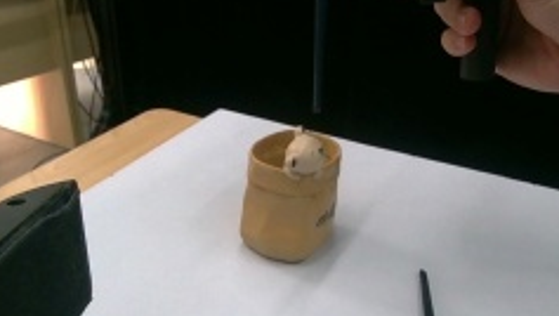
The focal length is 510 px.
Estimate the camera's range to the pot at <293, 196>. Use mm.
around 370 mm
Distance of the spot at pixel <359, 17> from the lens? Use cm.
around 104.1 cm
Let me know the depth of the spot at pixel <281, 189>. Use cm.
around 36.8 cm
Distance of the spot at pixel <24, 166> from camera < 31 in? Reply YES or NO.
NO
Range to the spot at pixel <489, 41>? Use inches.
around 13.4 in
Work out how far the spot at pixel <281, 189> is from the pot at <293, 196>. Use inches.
around 0.4 in
